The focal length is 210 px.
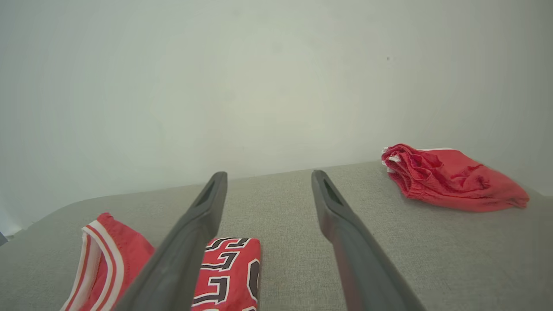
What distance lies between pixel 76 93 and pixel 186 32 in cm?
40.2

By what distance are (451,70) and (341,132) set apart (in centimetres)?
30.9

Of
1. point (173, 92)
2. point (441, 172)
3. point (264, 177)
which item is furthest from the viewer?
point (173, 92)

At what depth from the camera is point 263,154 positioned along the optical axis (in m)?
0.642

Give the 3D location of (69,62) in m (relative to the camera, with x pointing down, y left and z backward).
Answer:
(-0.263, 0.590, -0.582)

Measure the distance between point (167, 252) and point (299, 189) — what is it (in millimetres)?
345

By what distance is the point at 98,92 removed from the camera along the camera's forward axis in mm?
610

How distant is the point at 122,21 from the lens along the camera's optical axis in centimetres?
53.3

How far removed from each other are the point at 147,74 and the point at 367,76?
1.938 ft

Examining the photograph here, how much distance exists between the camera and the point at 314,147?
0.621m

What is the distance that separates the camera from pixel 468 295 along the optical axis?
18.7 cm

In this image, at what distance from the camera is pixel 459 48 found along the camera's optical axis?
49.9 centimetres

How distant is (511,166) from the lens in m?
0.593

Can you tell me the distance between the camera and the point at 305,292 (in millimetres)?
217

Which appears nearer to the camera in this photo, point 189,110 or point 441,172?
point 441,172

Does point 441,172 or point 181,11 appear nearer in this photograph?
point 441,172

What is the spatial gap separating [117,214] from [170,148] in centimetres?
27.1

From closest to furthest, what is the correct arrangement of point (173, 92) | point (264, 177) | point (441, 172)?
point (441, 172) → point (264, 177) → point (173, 92)

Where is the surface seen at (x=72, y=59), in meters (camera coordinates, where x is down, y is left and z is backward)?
(-0.270, 0.579, -0.579)

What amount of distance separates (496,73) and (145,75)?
923 mm

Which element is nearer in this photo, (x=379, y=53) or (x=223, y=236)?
(x=223, y=236)

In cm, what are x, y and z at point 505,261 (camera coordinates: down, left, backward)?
(11.3, -24.2, -20.8)

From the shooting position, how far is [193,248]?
70 mm
